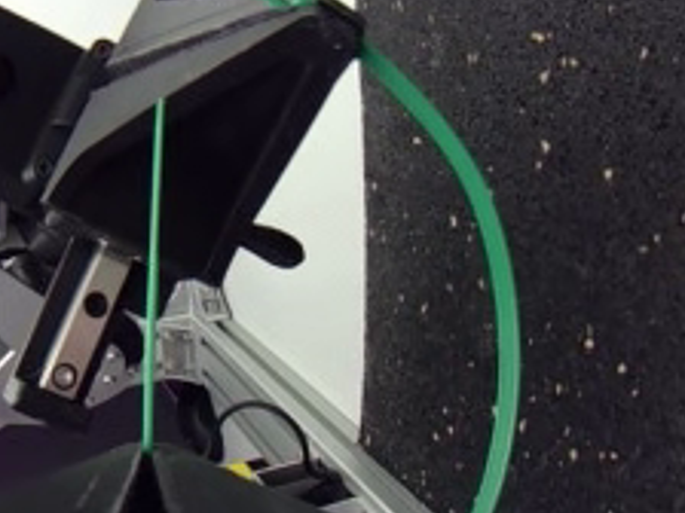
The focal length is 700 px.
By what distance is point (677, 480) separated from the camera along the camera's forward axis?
0.867ft

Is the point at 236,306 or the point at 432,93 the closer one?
the point at 432,93

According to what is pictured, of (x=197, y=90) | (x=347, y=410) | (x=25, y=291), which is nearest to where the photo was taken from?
(x=197, y=90)

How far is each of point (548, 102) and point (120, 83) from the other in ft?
0.72

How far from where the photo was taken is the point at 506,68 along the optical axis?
1.076 feet

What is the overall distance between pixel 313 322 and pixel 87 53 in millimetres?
429

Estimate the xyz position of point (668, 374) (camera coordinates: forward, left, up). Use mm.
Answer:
(267, -140, -46)

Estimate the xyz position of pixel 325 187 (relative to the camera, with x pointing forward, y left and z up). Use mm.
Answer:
(539, 12, 53)

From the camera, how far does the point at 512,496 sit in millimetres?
366

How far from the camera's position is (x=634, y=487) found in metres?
0.29

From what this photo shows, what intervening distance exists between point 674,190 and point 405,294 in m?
0.22

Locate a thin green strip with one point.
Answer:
[151, 291]

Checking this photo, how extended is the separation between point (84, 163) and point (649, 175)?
0.721 feet

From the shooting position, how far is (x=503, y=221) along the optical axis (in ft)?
1.15

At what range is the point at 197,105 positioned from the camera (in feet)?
0.42

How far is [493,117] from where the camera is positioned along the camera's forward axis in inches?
13.53

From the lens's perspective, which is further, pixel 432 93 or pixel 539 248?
pixel 432 93

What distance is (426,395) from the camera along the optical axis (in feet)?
1.43
